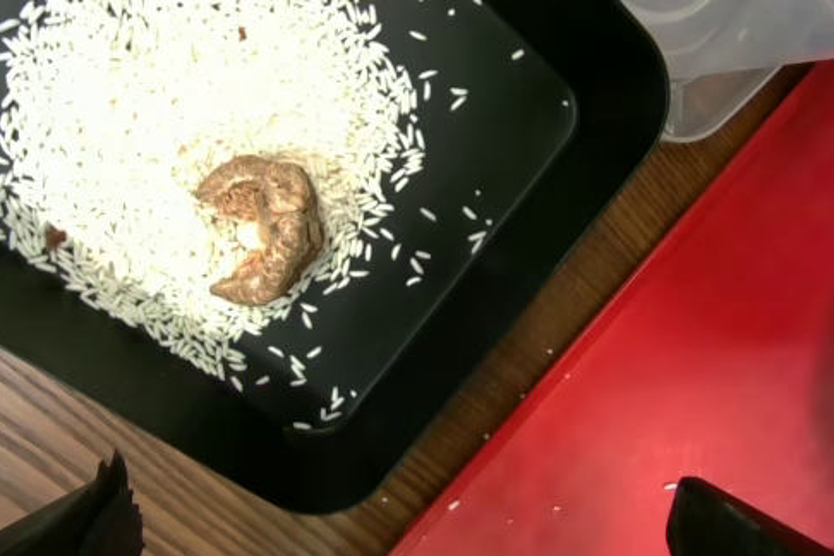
To widen the gripper's gap from the red tray near (752,376), is a move to the left or to the right needed?
Answer: left
To get to the red tray near (752,376), must the black tray near (405,337) move right or left in the picture?
Answer: right
Would going 28 centimeters forward leave the gripper's fingertips short of the black tray near (405,337)?
Answer: no
